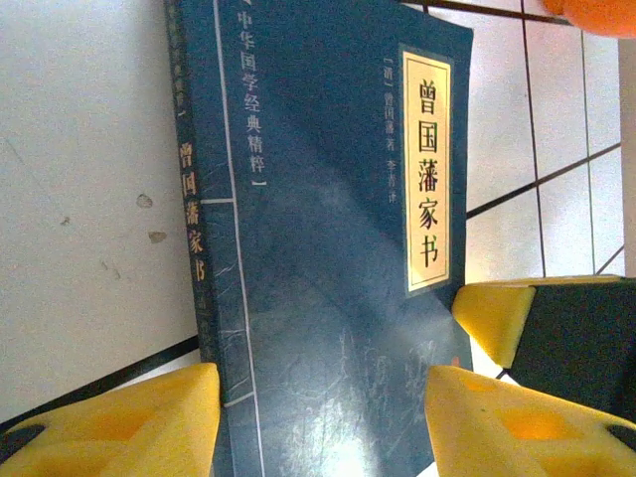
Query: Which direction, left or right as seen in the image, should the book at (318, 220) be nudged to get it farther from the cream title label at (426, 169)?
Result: left
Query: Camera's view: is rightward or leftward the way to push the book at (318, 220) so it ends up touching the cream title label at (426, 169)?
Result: rightward
